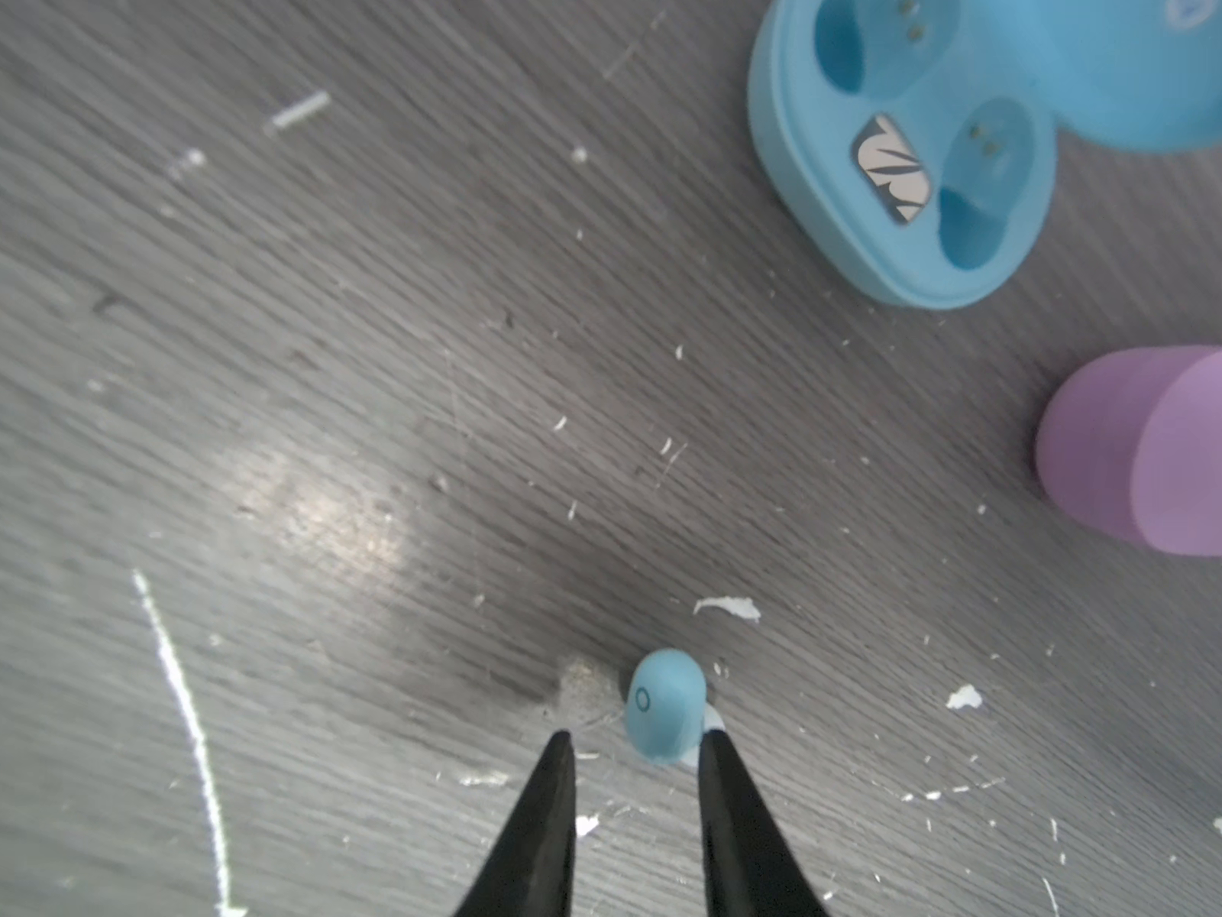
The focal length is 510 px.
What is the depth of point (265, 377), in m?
0.08
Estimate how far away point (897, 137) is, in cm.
8.2
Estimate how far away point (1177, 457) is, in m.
0.10
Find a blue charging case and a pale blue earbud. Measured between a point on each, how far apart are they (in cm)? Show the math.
Blue charging case: at (902, 159), depth: about 8.3 cm
Pale blue earbud: at (665, 708), depth: about 10.1 cm
Difference across the image: about 9.9 cm
Depth difference = 10.1 - 8.3 = 1.8 cm
Straight-line distance = sqrt(difference across the image^2 + depth difference^2) = sqrt(9.9^2 + 1.8^2) = 10.1 cm
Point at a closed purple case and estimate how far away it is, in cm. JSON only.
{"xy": [1194, 453], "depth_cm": 10.1}
